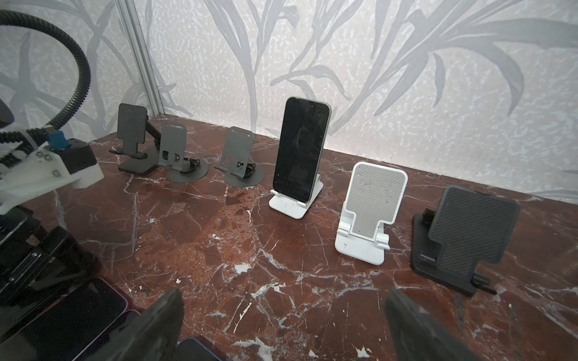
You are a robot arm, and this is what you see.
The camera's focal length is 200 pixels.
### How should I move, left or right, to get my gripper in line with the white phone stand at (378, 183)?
Right

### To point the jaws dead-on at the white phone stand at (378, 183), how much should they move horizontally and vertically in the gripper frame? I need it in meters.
0.123m right, 0.033m down

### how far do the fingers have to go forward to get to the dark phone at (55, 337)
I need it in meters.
Roughly 0.051m

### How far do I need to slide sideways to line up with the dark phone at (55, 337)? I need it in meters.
0.226m left

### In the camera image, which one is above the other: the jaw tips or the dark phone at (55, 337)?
The jaw tips

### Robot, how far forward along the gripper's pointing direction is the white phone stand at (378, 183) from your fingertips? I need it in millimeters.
Roughly 176mm

